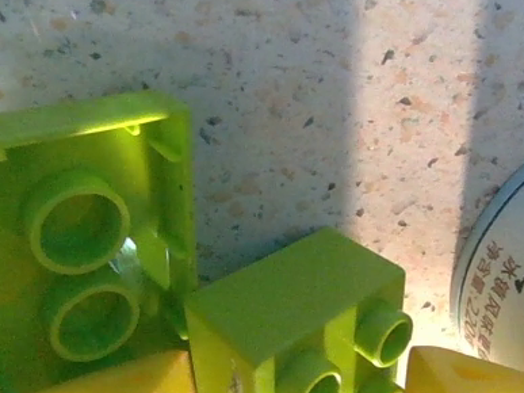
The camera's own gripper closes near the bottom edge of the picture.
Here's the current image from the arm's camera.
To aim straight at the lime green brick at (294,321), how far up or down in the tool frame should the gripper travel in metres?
A correction of 0.020 m up.
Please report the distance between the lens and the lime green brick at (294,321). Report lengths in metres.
About 0.076 m.
